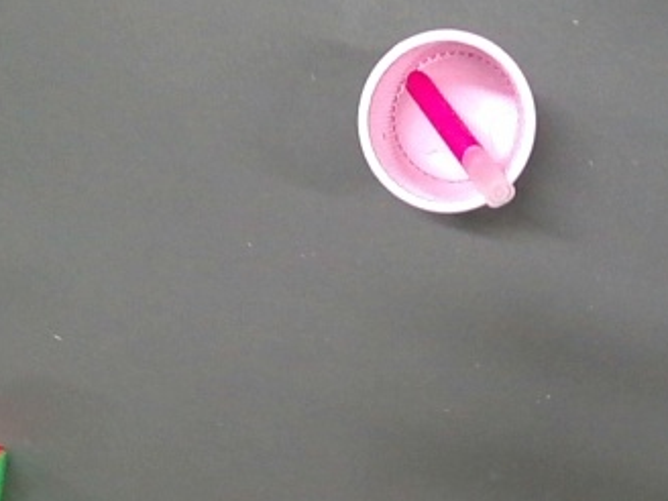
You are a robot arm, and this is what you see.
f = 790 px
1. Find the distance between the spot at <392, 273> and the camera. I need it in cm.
52.1 centimetres
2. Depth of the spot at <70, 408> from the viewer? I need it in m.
0.586 metres
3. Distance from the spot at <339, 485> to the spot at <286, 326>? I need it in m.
0.122 metres
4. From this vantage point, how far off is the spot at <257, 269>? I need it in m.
0.539 metres
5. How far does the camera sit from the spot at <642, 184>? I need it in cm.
47.9 centimetres
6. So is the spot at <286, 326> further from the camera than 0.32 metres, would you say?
yes
